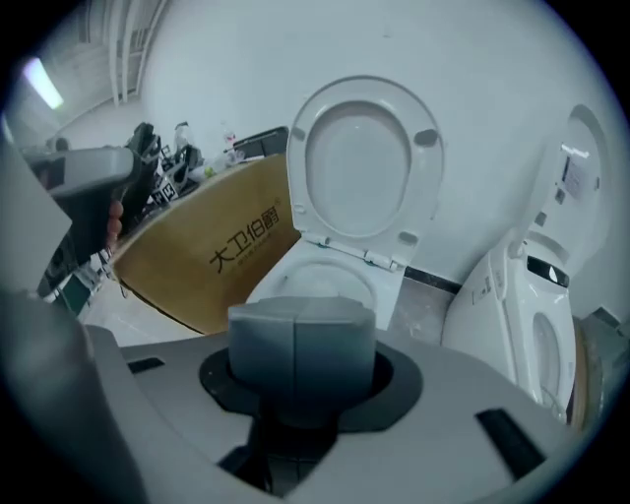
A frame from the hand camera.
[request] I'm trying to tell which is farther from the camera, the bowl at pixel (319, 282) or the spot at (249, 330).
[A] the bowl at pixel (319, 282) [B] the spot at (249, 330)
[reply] A
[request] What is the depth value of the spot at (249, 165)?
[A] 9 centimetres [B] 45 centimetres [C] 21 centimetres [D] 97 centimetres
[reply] B
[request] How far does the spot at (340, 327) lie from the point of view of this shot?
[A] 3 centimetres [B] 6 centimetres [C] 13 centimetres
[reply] B
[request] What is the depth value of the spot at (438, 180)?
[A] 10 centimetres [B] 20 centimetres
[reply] B
